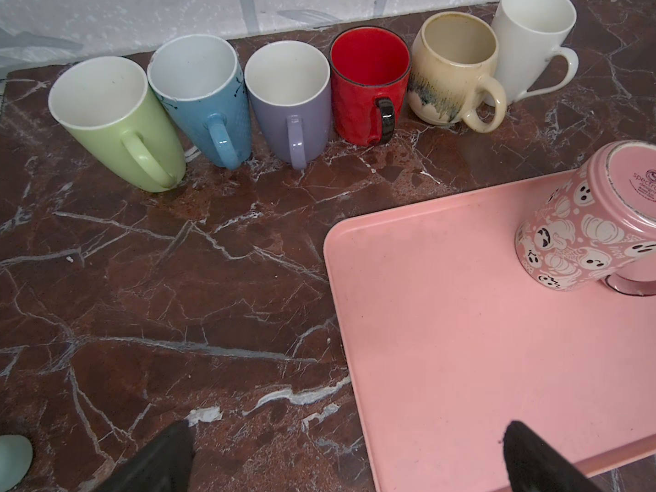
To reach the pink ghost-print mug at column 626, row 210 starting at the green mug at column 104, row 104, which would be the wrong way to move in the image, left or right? Left
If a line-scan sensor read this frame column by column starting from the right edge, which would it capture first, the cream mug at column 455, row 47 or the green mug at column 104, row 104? The cream mug
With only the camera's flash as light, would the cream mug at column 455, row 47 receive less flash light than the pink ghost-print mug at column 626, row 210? Yes
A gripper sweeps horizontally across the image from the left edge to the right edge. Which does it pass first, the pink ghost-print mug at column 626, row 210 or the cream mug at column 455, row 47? The cream mug
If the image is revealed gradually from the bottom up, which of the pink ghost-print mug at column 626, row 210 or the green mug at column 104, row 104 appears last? The green mug
